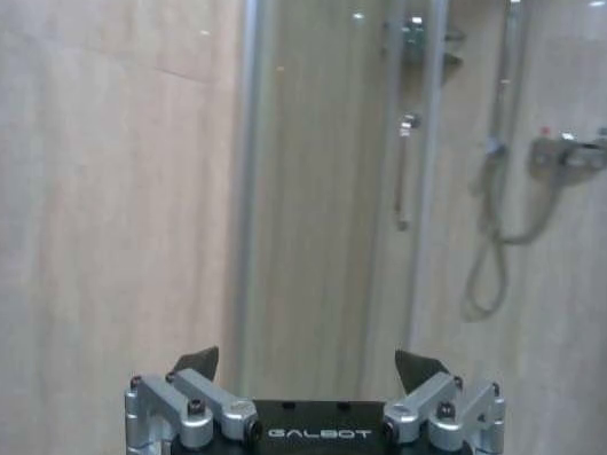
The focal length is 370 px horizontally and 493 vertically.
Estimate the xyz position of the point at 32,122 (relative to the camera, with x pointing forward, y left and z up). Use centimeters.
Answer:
(64.0, 47.8, 13.9)

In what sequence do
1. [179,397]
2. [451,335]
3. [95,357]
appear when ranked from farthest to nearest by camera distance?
1. [451,335]
2. [95,357]
3. [179,397]

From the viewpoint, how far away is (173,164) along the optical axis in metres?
0.841

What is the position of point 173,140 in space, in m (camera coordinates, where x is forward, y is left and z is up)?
(0.835, 0.294, 0.147)

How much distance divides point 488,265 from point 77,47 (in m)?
1.301

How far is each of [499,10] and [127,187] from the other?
1271mm

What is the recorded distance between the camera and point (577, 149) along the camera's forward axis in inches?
45.38

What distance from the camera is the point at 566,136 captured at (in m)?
1.195

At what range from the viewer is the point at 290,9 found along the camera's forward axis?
0.860 meters

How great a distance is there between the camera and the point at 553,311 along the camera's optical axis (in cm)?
121.5

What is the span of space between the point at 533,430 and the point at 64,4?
1.546 metres

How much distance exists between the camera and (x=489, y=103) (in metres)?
1.325

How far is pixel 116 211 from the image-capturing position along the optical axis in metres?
0.760

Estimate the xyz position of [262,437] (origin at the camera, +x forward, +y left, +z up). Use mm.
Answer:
(137, 15, -58)

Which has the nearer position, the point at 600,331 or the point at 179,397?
the point at 179,397

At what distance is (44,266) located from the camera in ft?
2.210

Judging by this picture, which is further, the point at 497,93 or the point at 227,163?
the point at 497,93

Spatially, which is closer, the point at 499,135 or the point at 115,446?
the point at 115,446

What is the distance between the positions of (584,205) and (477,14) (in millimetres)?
600

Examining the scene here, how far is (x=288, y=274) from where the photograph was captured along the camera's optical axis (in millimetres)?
926

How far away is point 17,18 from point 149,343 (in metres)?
0.531

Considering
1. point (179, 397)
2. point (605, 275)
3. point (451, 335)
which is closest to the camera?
point (179, 397)

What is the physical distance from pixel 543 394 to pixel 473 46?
3.008ft
